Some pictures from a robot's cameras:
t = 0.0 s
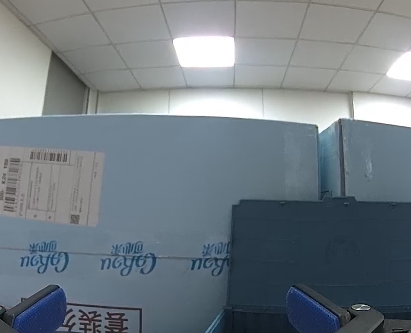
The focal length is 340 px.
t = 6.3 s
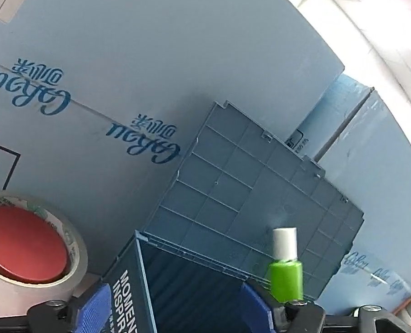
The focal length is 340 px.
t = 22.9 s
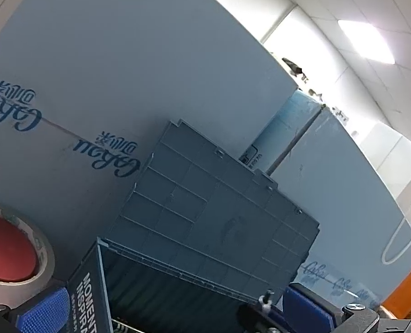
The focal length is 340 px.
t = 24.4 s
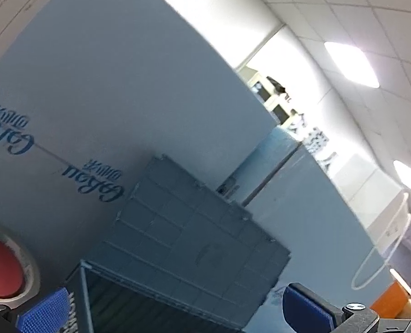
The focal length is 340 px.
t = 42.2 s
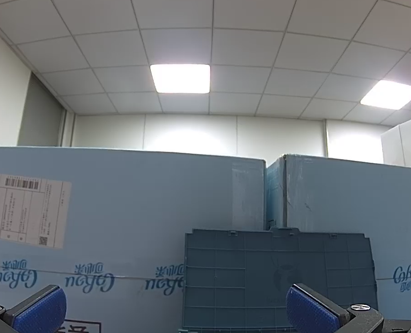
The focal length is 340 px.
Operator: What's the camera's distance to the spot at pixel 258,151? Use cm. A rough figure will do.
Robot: 426
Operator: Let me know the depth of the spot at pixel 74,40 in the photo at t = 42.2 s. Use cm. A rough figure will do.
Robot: 275
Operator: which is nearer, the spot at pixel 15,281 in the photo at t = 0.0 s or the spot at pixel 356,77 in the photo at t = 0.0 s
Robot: spot at pixel 15,281 in the photo at t = 0.0 s
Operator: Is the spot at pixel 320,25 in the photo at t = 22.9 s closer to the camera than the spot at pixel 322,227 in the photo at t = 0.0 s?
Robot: No.
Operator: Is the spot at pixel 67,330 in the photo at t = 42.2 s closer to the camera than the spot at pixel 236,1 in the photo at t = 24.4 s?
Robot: Yes.
